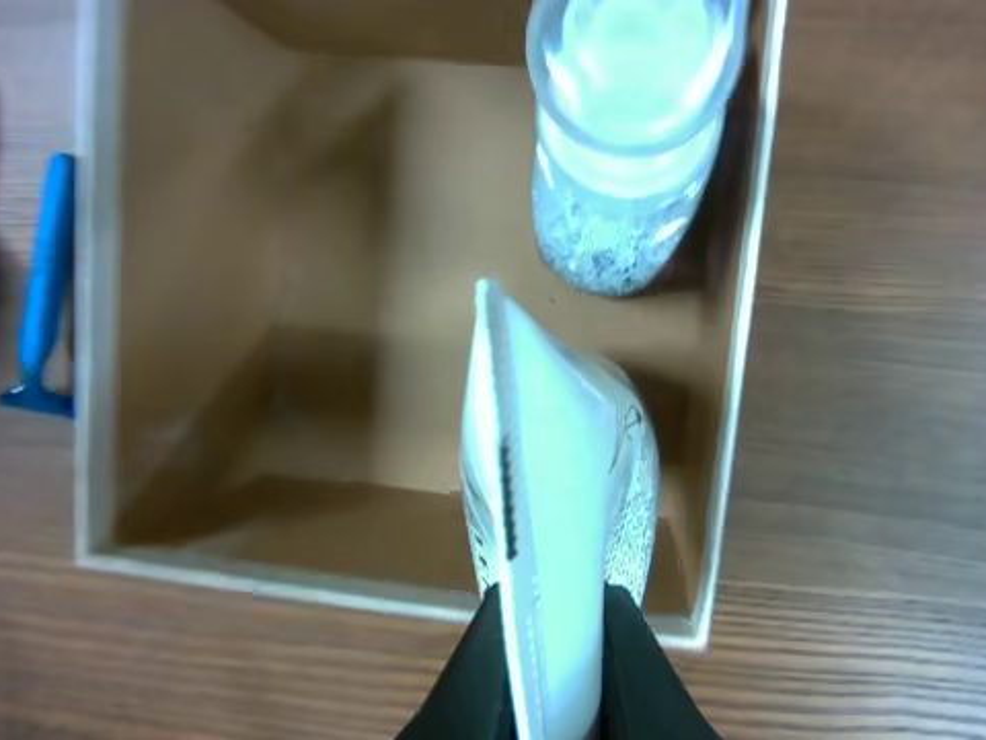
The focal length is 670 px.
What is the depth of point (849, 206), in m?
0.268
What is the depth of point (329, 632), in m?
0.302
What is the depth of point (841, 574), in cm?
28.4
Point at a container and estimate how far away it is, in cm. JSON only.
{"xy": [309, 126], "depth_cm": 28.0}
